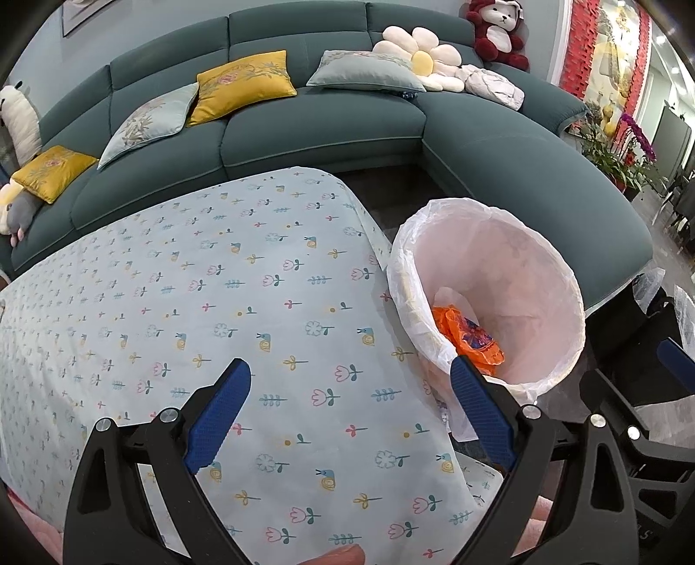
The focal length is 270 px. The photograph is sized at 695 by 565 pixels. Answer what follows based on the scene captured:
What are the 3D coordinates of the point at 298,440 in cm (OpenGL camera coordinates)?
(-4.1, -12.9, -19.0)

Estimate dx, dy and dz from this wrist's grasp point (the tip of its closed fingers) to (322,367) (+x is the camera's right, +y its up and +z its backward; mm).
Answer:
(-23, -41, -98)

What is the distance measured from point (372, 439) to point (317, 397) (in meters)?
0.059

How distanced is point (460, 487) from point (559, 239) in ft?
1.666

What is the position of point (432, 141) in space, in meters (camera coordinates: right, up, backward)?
(0.275, 0.463, -0.759)

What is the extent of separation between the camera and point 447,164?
0.705 metres

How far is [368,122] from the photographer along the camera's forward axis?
756 mm

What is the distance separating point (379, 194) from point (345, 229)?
32.82 inches

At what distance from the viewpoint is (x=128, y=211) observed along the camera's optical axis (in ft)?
2.190

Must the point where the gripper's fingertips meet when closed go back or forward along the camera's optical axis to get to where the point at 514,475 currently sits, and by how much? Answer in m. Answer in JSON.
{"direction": "back", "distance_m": 0.088}

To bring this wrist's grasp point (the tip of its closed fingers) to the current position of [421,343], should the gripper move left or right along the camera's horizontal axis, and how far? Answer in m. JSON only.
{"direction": "right", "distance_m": 0.062}

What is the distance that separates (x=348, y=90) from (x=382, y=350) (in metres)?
0.974

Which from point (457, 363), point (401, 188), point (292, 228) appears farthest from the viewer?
point (401, 188)

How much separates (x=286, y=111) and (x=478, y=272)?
75.9 cm

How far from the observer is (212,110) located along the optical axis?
743mm

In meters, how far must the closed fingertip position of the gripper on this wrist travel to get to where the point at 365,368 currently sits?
0.106

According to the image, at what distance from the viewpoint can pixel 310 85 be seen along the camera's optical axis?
785mm

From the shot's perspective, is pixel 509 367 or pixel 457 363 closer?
pixel 457 363

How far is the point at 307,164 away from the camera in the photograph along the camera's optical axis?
0.811m

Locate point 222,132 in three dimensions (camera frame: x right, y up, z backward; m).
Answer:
(-0.421, 0.502, -0.723)

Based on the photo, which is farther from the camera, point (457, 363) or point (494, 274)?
point (494, 274)

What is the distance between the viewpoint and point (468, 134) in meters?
0.657

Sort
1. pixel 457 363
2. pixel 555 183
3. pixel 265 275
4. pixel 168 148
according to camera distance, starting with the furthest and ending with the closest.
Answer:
1. pixel 168 148
2. pixel 555 183
3. pixel 265 275
4. pixel 457 363

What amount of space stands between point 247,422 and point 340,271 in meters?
0.181

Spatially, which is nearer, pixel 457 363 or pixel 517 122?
pixel 457 363

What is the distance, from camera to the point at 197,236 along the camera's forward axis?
33.5 centimetres

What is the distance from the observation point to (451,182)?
27.97 inches
